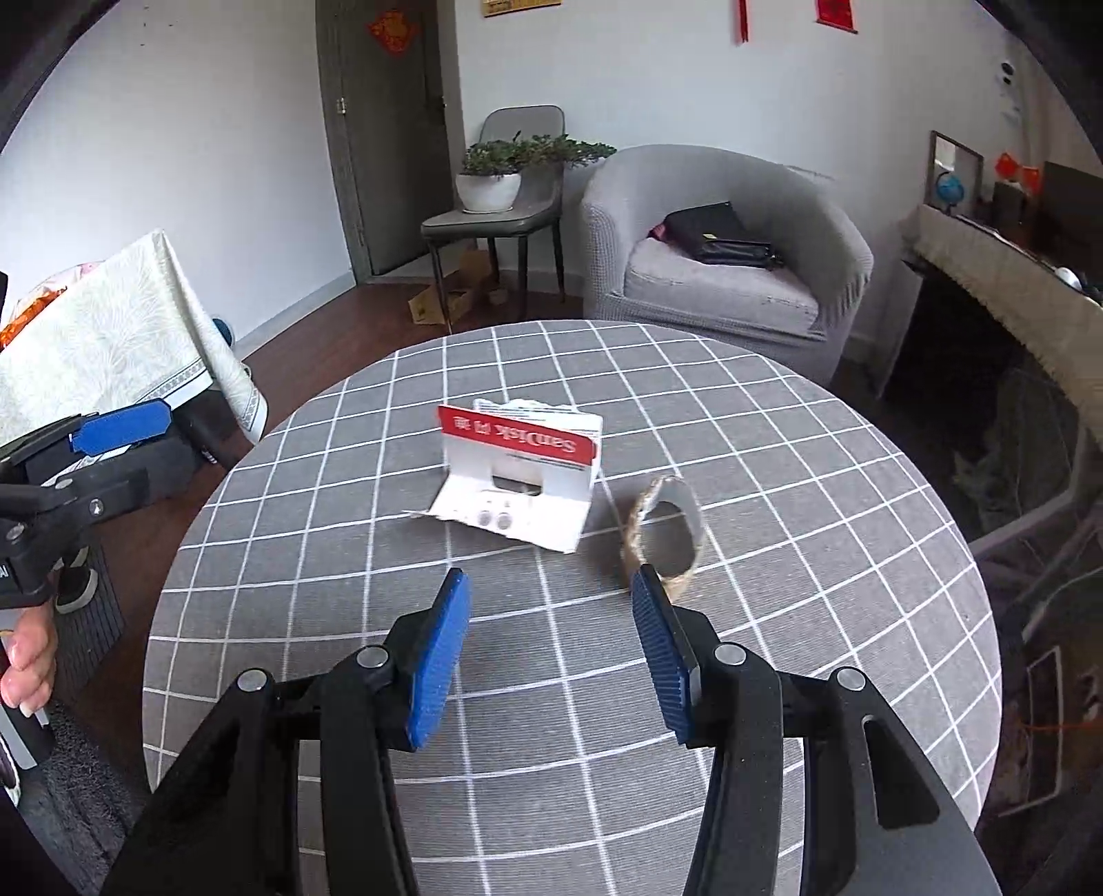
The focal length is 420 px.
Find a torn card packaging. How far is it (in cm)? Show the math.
Pixel: (521, 476)
Edge pixels: (444, 456), (594, 485)
Size in the image = √((594 − 444)² + (485 − 456)²) = 153 px
Real size ≈ 7.8 cm
Depth = focal length × real size ÷ size in the image = 420 × 7.8 ÷ 153 = 21.4 cm
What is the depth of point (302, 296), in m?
1.832
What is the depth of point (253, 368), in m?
1.523
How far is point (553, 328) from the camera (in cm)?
34.1
